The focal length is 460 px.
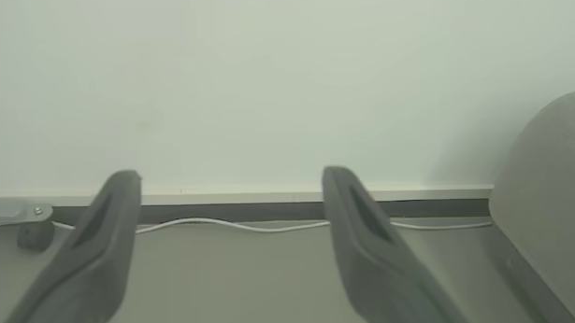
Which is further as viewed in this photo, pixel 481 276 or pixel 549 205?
pixel 481 276

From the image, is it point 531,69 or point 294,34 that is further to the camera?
point 531,69

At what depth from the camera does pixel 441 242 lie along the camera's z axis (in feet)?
3.00

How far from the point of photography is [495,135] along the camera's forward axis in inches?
35.27

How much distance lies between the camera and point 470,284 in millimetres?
825

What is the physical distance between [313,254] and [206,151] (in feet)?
0.89

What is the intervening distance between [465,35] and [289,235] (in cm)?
46.5

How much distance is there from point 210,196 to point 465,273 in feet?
1.56

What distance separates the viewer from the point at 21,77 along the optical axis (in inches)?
27.04

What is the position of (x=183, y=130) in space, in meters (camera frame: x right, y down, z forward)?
(-0.178, -0.056, 0.789)

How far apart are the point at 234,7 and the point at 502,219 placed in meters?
0.54

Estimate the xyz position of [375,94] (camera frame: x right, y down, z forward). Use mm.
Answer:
(153, -117, 803)

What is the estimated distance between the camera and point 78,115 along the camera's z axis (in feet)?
2.43

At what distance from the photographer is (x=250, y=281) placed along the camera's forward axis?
2.562 feet

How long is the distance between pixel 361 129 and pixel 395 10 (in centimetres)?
21.6

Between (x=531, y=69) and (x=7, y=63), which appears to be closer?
(x=7, y=63)

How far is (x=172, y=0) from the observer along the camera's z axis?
25.95 inches

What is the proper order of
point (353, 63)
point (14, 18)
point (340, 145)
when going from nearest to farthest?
point (14, 18) → point (353, 63) → point (340, 145)

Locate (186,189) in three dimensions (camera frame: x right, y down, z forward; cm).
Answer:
(-18.9, 5.1, 86.2)

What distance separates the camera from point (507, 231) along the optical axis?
0.75 metres

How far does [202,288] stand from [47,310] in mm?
721

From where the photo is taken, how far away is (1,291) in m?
0.71

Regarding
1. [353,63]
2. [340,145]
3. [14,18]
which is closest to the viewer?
[14,18]
